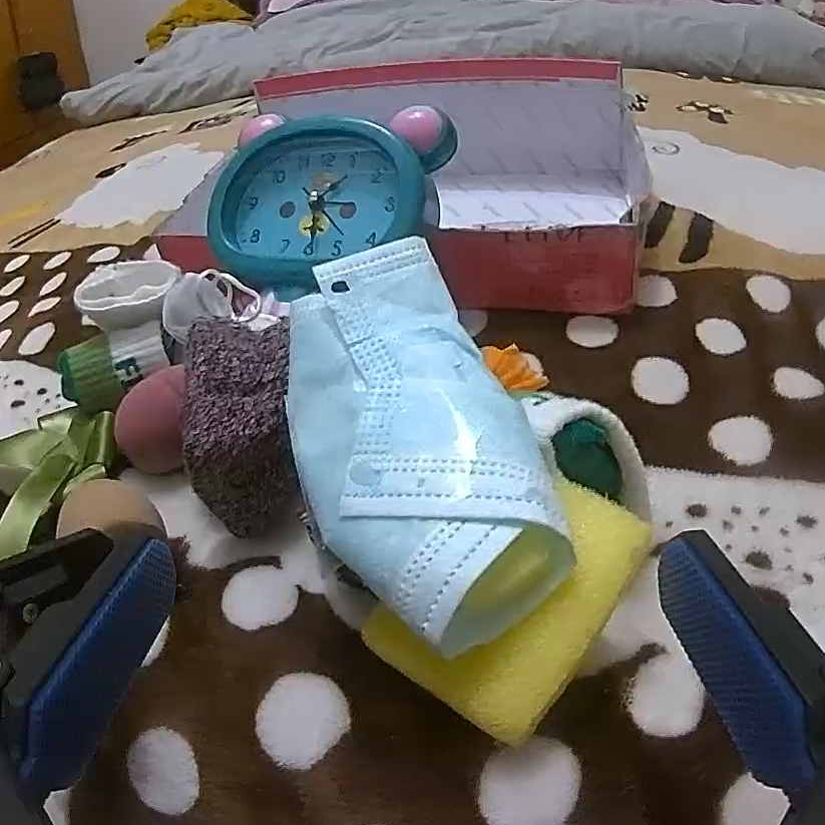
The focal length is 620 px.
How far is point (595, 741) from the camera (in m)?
0.139
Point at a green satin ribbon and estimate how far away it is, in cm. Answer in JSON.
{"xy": [41, 465], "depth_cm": 23.2}
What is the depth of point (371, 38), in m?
1.069
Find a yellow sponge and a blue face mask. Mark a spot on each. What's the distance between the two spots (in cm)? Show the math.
Yellow sponge: at (503, 682), depth ≈ 13.7 cm
Blue face mask: at (425, 478), depth ≈ 15.1 cm
Difference in the image plane ≈ 5.4 cm
Depth difference = 15.1 - 13.7 = 1.4 cm
Straight-line distance = √(difference in the image plane² + depth difference²) = √(5.4² + 1.4²) = 5.6 cm
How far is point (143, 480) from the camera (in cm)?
24.3
